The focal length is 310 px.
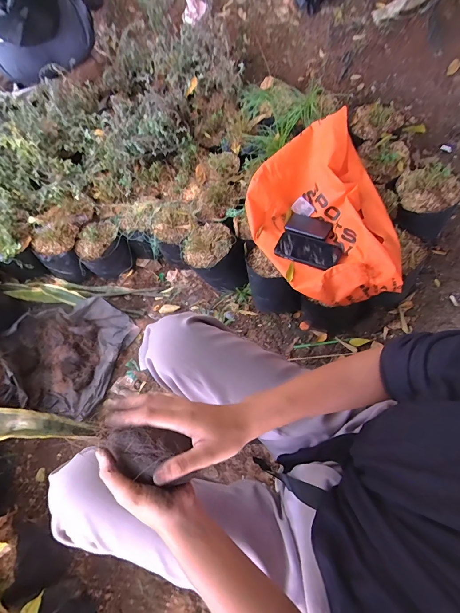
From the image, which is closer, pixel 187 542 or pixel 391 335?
pixel 187 542

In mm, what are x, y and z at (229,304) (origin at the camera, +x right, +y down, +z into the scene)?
(-2, -6, 962)

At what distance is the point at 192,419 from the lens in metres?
0.33

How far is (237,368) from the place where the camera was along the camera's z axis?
453mm

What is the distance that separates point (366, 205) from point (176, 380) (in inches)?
22.88

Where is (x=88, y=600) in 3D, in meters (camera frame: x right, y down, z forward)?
(-0.310, 0.645, 0.684)

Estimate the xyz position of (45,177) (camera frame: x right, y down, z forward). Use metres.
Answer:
(-0.598, -0.418, 1.008)

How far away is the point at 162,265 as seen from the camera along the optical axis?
109.1cm

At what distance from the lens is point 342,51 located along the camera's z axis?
1.13 m

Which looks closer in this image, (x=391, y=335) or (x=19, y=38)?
(x=391, y=335)

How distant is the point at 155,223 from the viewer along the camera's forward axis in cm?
95.7

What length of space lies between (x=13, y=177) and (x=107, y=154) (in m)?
0.32

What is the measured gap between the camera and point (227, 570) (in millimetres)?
313

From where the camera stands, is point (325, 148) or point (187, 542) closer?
point (187, 542)

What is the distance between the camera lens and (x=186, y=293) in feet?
3.39

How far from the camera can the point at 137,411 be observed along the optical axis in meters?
0.32

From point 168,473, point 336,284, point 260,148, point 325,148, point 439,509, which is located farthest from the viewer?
point 260,148

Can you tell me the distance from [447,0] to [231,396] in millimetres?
1529

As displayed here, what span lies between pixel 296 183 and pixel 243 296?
13.65 inches

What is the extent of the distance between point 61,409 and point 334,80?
4.721 feet

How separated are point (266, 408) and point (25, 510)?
83.7cm

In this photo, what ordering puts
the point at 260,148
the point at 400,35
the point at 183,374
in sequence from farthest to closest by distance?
the point at 400,35 > the point at 260,148 > the point at 183,374

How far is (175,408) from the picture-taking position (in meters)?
0.34
